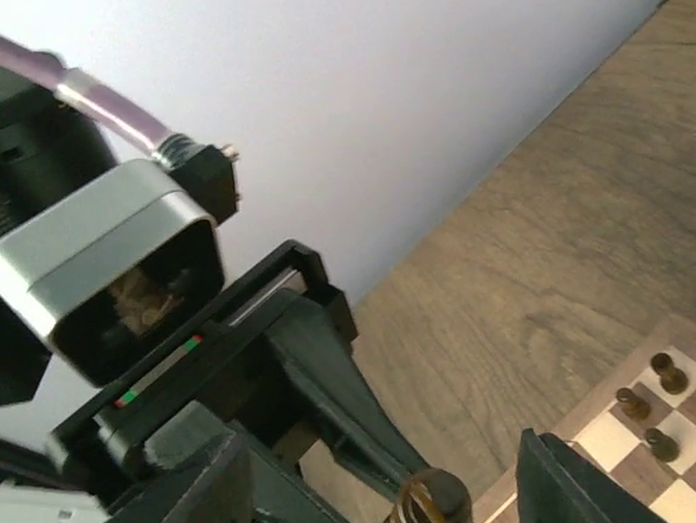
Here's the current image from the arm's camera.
Along the approach vector, what's the offset from the TCP to the dark brown pawn at [675, 380]?
[a] 725 millimeters [b] 215 millimeters [c] 394 millimeters
Answer: [b] 215 millimeters
Does the dark brown pawn at [675, 380] appear on the left or right relative to the tool tip?
[a] left [b] right
Answer: [b] right
